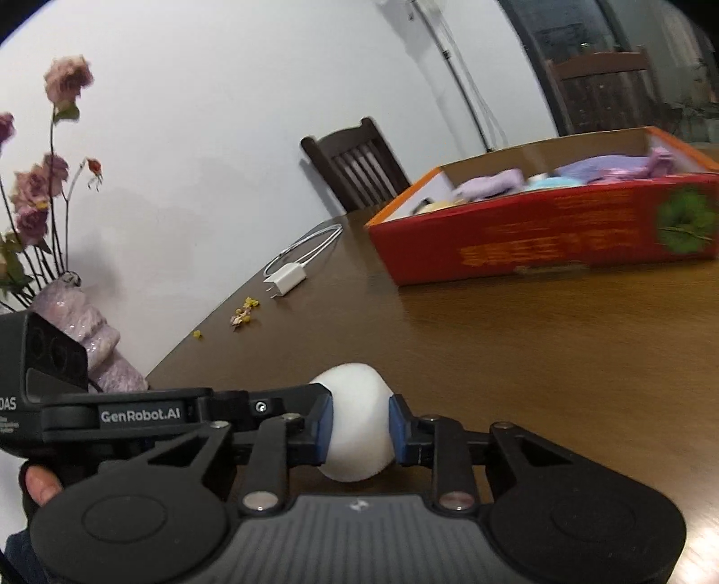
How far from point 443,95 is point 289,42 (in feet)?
3.401

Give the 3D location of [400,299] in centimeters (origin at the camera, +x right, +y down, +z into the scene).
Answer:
(3.6, -2.4, 31.7)

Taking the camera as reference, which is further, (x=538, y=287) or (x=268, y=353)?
(x=268, y=353)

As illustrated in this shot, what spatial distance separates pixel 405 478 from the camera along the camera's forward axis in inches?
6.20

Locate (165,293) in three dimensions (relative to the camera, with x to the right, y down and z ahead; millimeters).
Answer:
(-384, -62, 570)

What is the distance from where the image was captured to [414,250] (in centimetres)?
29.8

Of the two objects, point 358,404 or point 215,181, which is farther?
point 215,181

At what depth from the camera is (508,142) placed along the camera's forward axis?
1.488 meters

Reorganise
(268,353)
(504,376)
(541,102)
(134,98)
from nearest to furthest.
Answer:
(504,376) < (268,353) < (134,98) < (541,102)

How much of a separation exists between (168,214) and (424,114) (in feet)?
4.542

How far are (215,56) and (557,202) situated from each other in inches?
35.34

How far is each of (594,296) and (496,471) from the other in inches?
7.08

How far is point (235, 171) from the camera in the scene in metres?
0.685

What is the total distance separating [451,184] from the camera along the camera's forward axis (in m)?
0.448

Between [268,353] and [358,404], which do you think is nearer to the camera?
[358,404]

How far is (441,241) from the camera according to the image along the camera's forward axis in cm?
27.7

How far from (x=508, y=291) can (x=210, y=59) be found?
0.898 meters

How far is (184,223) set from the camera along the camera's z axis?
596mm

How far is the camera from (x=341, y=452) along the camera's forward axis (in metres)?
0.128

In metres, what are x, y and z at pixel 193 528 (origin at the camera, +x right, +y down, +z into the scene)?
(-0.029, 0.035, 0.044)

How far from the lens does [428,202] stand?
40.1 centimetres

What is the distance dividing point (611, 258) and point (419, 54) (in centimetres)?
183.6

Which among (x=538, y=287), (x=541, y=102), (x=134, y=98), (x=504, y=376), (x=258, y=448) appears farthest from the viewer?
(x=541, y=102)
